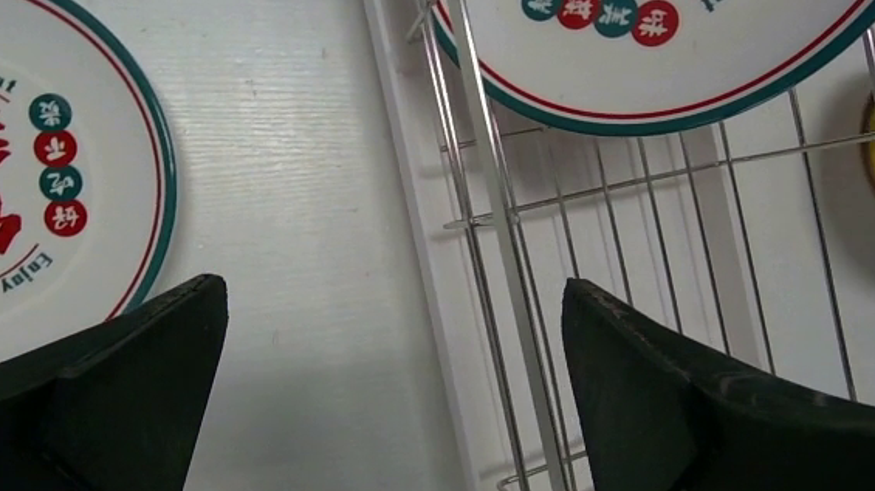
Which half of the photo, left or right, would you crop off to keep the part of the rack located at <598, 217>?

Left.

If the frame stays fixed, which way must the picture move to put the rack located at <598, 217> in the centre, left or right?

Left.

